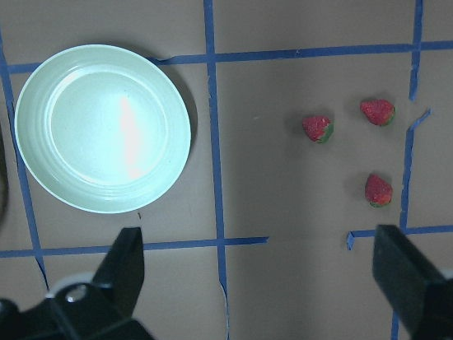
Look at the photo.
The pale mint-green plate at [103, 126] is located 34.2 centimeters from the end effector's fingertips.
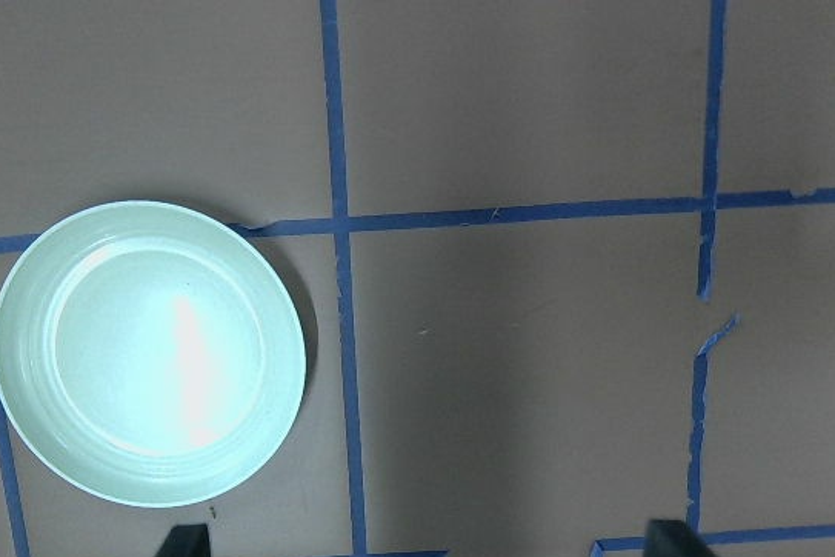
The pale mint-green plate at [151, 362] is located 35.6 centimeters from the end effector's fingertips.
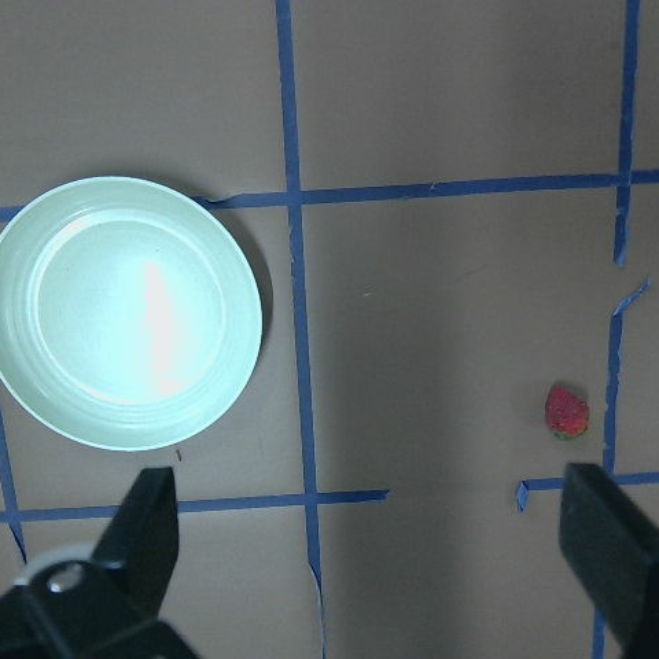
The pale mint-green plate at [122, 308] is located 35.3 centimeters from the end effector's fingertips.
